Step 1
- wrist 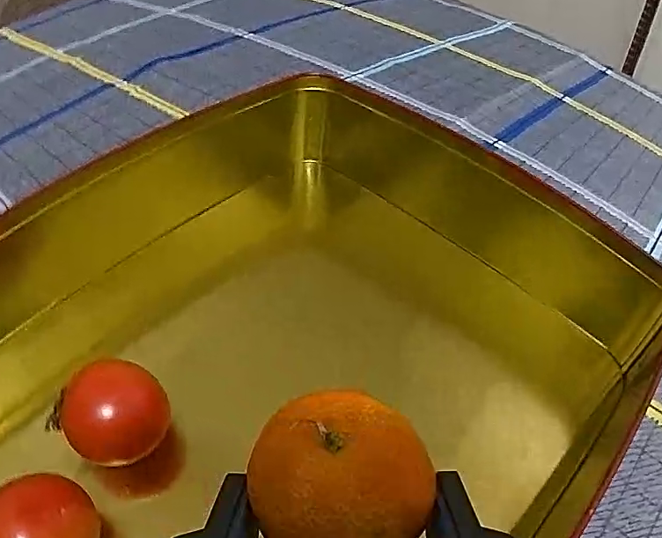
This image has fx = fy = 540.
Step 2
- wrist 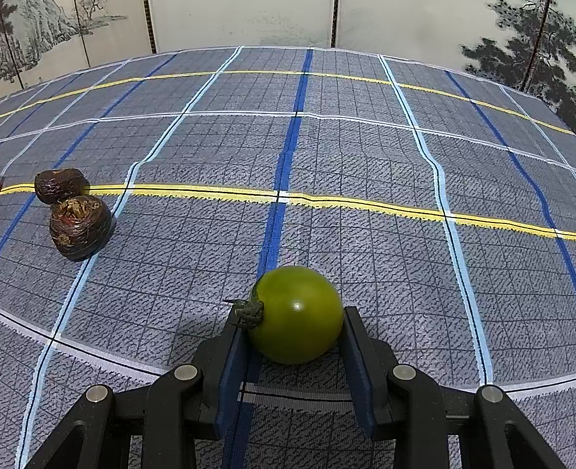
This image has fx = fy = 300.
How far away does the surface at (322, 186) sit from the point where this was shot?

The depth is 18.2 centimetres.

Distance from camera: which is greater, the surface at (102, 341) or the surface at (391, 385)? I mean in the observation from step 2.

the surface at (102, 341)

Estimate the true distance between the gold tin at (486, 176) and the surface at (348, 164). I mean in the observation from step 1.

6.6 centimetres or so.

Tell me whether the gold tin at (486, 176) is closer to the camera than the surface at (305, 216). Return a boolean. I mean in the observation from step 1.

true

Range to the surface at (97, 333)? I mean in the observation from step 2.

Maybe 11.9 centimetres.

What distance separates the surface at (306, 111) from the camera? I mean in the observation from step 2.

It's roughly 24.7 centimetres from the lens.

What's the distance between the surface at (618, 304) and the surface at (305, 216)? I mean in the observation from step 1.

I'd say 13.0 centimetres.

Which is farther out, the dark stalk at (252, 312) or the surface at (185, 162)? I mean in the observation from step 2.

Probably the surface at (185, 162).

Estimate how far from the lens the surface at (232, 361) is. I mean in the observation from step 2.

About 8.3 centimetres from the camera.

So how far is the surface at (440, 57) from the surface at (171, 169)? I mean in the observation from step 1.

About 25.5 centimetres.

